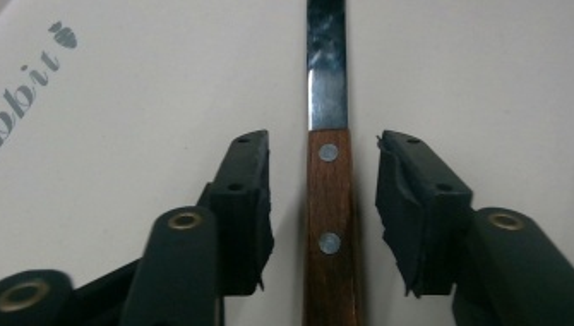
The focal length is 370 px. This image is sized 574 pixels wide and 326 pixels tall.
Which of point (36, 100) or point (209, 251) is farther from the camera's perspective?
point (36, 100)

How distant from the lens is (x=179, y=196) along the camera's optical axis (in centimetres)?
12.6

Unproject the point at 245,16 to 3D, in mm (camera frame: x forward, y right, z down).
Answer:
(155, -17, -60)

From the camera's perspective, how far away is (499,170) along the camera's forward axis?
0.111m

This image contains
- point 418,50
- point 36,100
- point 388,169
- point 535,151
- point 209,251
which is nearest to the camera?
point 209,251

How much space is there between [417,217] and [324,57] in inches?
2.98

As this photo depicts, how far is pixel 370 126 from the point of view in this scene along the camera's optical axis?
123mm

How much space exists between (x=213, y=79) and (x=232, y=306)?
0.083m

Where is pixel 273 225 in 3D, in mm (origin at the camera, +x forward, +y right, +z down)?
(116, -4, 20)

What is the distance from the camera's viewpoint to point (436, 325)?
97mm

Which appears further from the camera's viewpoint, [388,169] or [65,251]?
[65,251]

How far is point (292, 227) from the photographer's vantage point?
11.3cm

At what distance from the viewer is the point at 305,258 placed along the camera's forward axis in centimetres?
9.4

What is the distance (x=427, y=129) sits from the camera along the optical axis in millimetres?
121

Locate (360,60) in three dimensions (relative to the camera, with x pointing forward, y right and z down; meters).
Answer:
(0.136, 0.027, -0.037)

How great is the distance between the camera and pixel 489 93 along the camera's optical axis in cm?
12.2

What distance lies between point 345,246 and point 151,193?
0.234 ft

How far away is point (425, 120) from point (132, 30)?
0.126 meters

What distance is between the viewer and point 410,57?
5.25 inches

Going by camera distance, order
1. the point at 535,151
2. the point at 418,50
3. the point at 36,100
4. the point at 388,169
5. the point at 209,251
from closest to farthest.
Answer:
the point at 209,251 → the point at 388,169 → the point at 535,151 → the point at 418,50 → the point at 36,100

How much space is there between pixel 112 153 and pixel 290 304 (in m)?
0.085

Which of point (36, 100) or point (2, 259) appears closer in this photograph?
point (2, 259)

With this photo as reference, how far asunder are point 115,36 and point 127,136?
0.169 feet
